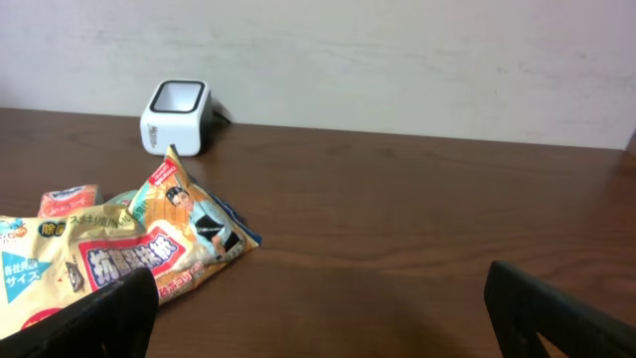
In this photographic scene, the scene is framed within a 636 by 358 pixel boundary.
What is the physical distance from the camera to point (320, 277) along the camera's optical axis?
11.87 inches

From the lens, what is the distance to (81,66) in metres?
0.575

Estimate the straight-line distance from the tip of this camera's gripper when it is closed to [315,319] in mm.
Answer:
187

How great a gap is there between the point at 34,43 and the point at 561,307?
78.1 cm

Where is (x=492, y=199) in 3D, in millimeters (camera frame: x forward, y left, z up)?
(425, -235, -29)

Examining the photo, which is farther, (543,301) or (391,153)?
(391,153)

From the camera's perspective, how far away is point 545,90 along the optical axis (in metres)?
0.538

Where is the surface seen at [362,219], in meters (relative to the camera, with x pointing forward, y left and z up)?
(0.379, -0.055, -0.049)

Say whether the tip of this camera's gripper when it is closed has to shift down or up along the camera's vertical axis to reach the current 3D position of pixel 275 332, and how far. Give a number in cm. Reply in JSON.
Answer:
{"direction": "down", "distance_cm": 8.7}

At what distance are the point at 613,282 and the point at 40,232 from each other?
0.511m

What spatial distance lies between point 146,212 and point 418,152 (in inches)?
16.20

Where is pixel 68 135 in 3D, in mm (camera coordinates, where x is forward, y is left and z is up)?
(534, 413, 70)

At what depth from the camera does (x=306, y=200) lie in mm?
406

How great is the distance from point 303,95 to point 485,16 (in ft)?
1.019

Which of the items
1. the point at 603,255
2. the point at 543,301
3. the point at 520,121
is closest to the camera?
the point at 543,301

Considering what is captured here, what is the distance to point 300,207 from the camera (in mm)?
393

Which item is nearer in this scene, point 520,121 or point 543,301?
point 543,301

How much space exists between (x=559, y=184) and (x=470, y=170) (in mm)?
124

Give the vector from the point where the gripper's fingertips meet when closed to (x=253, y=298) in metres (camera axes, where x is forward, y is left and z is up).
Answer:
(0.184, 0.053, -0.070)

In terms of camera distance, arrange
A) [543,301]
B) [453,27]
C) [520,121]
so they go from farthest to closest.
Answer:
1. [520,121]
2. [453,27]
3. [543,301]

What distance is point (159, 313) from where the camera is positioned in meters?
0.263

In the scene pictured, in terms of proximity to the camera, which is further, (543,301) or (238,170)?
(238,170)

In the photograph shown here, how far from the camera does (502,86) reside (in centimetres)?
53.9

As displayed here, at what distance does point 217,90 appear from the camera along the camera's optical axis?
0.579 metres

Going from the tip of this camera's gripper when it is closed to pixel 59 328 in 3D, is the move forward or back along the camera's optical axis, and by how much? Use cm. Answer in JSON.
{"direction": "back", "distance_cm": 3.4}

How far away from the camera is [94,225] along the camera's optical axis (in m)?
0.259

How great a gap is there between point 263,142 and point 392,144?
0.218 m
